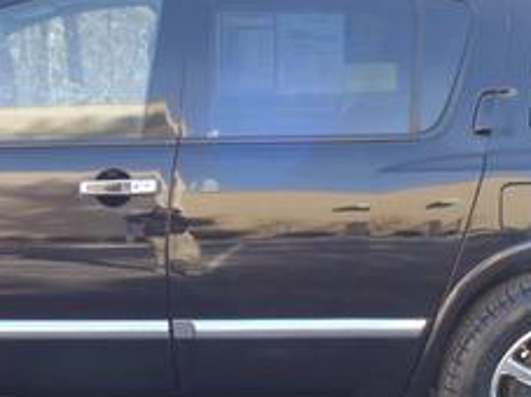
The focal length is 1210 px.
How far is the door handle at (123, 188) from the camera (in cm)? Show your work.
Edge pixels: (78, 189), (159, 186)
True span ≈ 26.5 cm
Apparent span = √((159 − 78)² + (189 − 186)²) = 81 px
Distance from the camera = focal length × true span ÷ apparent span = 1210 × 26.5 ÷ 81 = 395.9 cm
